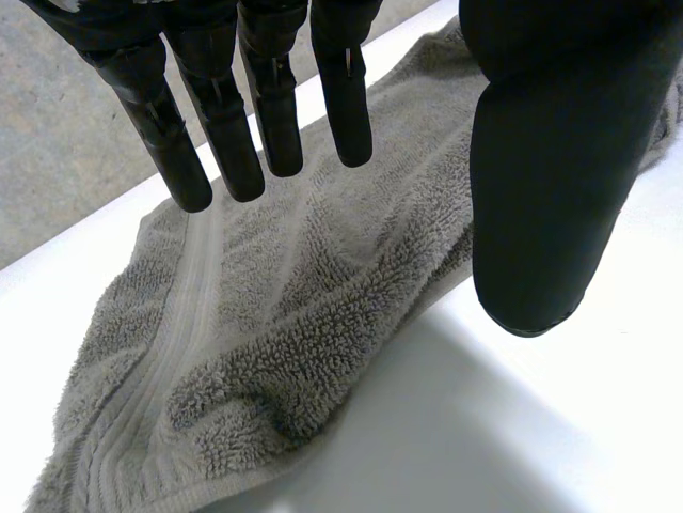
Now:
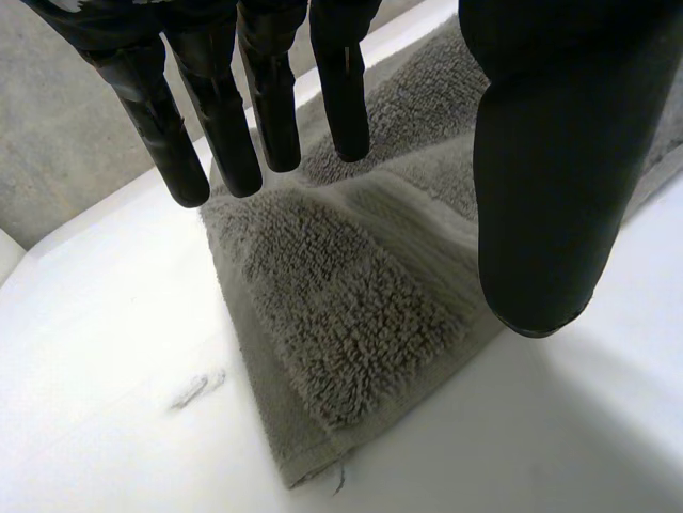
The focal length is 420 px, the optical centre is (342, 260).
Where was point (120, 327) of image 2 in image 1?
[37, 419]
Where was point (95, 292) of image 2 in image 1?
[14, 374]
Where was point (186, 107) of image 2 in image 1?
[116, 158]
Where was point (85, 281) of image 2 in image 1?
[5, 359]
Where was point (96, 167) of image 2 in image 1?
[20, 220]
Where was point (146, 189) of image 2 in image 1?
[75, 247]
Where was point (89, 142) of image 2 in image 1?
[11, 196]
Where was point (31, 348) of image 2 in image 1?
out of view
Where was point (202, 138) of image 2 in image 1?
[134, 188]
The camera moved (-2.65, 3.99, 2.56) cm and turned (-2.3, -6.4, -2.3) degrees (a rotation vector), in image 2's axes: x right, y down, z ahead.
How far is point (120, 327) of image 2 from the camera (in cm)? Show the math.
Match in image 1: (37, 419)
Lens distortion: small
With the camera's turn undone = (37, 419) rotated by (2.3, 6.4, 2.3) degrees = (102, 379)
Parallax in y = 379 - 327 = 52 px
Pixels from centre = 379 - 260 = 119 px
Depth = (focal length * move down - pixels from centre * move ahead) / parallax = (420 * 3.99 - 119 * 2.56) / 52 = (1675.8 - 304.64) / 52 = 1371.16 / 52 = 26.4 cm
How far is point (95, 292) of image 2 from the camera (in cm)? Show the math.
Match in image 1: (14, 374)
Lens distortion: small
With the camera's turn undone = (14, 374) rotated by (2.3, 6.4, 2.3) degrees = (83, 337)
Parallax in y = 337 - 292 = 45 px
Pixels from centre = 337 - 260 = 77 px
Depth = (focal length * move down - pixels from centre * move ahead) / parallax = (420 * 3.99 - 77 * 2.56) / 45 = (1675.8 - 197.12) / 45 = 1478.68 / 45 = 32.9 cm
